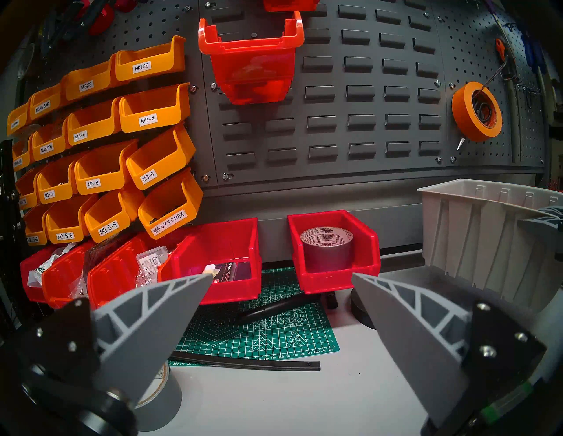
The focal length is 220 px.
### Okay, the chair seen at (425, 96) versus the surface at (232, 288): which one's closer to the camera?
not in frame

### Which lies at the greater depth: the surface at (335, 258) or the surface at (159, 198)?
the surface at (159, 198)

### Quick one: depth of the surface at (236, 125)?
around 0.354 m

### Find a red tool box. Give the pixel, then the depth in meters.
(332, 252), 0.297 m

